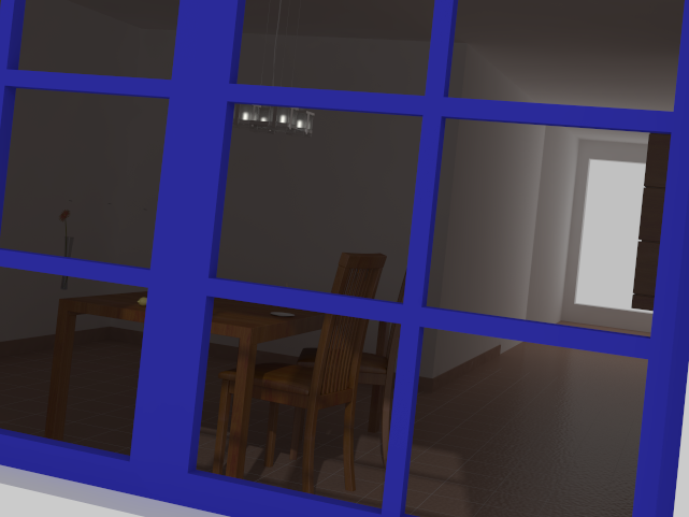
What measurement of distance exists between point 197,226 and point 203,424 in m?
3.75

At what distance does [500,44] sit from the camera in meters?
6.60

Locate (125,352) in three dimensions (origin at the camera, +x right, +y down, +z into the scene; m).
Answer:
(-1.63, 0.69, 7.23)

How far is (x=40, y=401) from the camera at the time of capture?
541cm

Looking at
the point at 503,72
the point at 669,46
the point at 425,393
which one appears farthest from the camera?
the point at 503,72

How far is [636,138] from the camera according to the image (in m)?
11.9

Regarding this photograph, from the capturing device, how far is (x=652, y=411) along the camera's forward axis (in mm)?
1398

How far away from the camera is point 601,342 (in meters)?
1.42

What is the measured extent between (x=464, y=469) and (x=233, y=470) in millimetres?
1484

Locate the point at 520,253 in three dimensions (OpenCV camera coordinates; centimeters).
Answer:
(178, -6, 958)

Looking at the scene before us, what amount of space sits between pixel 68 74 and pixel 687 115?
3.56 feet

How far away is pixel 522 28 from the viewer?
235 inches

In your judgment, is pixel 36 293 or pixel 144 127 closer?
pixel 36 293

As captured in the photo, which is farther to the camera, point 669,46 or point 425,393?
point 425,393

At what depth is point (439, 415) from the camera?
6063mm

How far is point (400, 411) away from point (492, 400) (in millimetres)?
5346

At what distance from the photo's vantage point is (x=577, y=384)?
7.81m

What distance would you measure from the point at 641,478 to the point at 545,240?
386 inches

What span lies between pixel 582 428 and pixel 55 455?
4.84 m

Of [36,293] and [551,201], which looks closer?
[36,293]

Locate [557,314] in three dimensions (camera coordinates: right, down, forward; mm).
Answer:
(2827, 740, 12619)

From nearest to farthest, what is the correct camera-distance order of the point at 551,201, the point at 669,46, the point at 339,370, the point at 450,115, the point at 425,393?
the point at 450,115 < the point at 339,370 < the point at 669,46 < the point at 425,393 < the point at 551,201

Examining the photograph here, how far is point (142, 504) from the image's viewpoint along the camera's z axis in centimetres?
167
